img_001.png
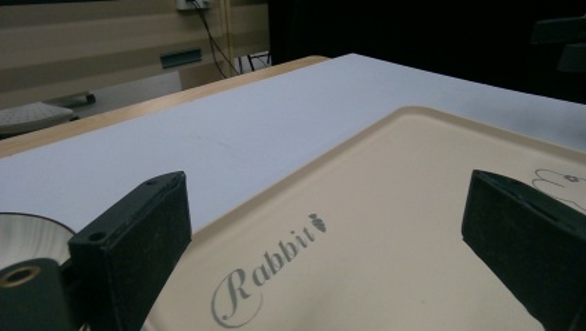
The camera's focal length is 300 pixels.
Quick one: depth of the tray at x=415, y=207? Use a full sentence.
The range from the camera to the tray at x=415, y=207 is 23.9 cm.

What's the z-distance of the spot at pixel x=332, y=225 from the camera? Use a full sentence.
Along the camera's viewing axis, the spot at pixel x=332, y=225 is 22.0 cm out.

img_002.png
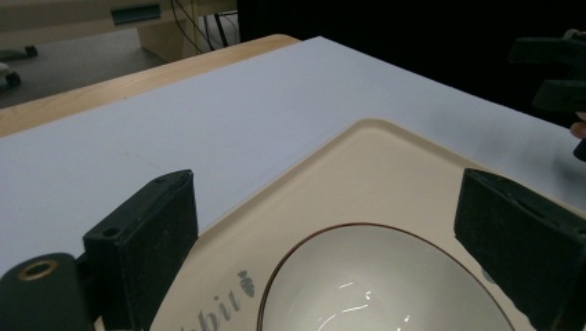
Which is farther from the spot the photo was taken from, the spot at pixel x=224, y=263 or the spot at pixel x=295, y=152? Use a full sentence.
Given the spot at pixel x=224, y=263 and the spot at pixel x=295, y=152, the farther one from the lens is the spot at pixel x=295, y=152.

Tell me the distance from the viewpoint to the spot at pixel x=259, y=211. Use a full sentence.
The camera is separated from the spot at pixel x=259, y=211 by 24.6 cm.

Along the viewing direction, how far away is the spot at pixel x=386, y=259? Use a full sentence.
Looking through the camera, the spot at pixel x=386, y=259 is about 16.9 cm away.

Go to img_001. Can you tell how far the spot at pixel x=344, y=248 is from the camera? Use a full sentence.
The depth of the spot at pixel x=344, y=248 is 20.3 cm.

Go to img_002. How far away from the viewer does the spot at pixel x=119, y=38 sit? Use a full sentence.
The spot at pixel x=119, y=38 has a depth from the camera of 181.4 cm.

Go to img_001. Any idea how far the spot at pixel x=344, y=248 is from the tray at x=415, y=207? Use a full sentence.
The straight-line distance between the spot at pixel x=344, y=248 and the tray at x=415, y=207 is 7.6 cm.

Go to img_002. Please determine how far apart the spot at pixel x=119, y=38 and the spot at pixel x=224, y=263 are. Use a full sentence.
Taking depth into account, the spot at pixel x=119, y=38 and the spot at pixel x=224, y=263 are 207.2 cm apart.

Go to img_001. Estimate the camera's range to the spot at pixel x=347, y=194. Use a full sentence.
The camera depth at the spot at pixel x=347, y=194 is 25.1 cm.

